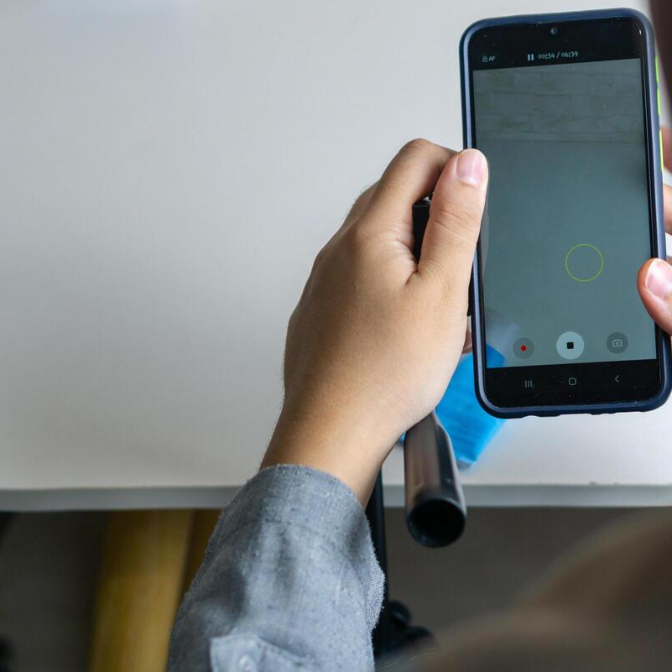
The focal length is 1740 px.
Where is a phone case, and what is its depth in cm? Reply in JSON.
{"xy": [656, 212], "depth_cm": 69.0}
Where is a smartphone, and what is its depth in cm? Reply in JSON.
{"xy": [567, 212], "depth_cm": 69.5}
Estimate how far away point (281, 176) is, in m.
0.851
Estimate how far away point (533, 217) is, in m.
0.695
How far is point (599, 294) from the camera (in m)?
0.692
